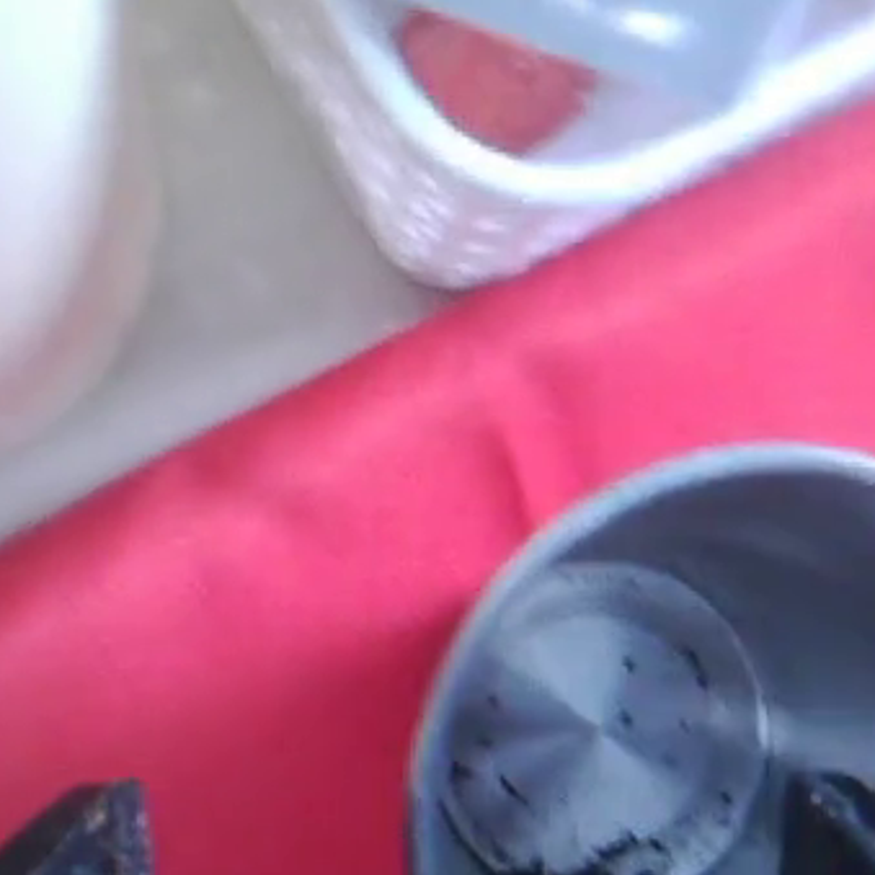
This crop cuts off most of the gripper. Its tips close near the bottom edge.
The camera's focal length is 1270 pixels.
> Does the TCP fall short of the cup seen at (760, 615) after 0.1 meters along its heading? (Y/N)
N
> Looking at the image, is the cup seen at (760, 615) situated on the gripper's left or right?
right
